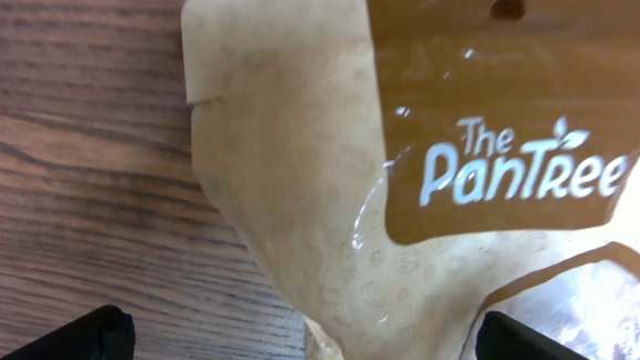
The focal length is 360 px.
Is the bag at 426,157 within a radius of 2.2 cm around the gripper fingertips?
no
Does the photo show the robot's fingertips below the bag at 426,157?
yes
